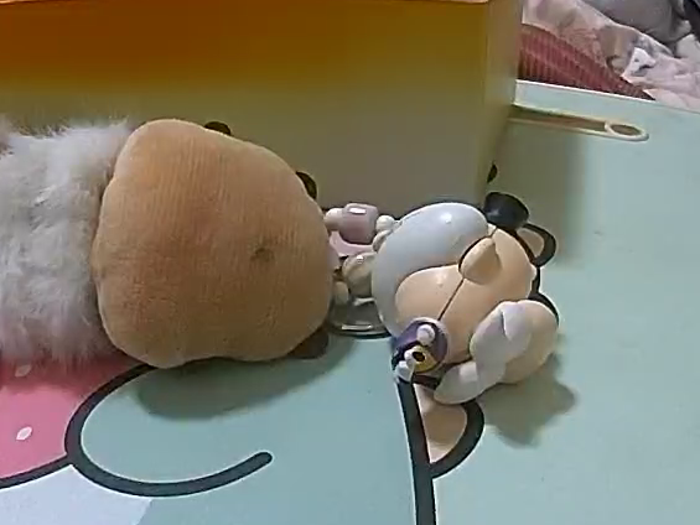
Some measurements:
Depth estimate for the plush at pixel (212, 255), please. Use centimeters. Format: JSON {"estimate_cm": 16.5}
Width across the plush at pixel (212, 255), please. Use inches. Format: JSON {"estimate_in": 2.2}
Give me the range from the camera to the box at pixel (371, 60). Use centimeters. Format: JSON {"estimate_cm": 20.8}
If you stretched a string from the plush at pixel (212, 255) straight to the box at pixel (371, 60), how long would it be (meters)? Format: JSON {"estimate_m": 0.084}
